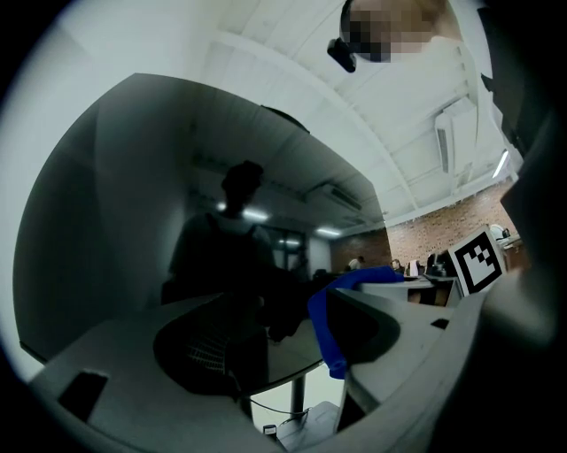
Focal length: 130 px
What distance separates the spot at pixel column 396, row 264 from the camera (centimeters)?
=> 354.3cm
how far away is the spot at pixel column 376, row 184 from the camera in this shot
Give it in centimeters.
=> 264.3cm
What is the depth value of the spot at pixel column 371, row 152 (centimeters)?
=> 181.3cm
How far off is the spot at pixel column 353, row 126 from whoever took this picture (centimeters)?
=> 142.9cm
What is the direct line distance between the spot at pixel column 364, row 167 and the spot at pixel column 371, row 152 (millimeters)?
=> 384mm
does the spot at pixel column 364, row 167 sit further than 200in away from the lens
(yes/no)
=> No
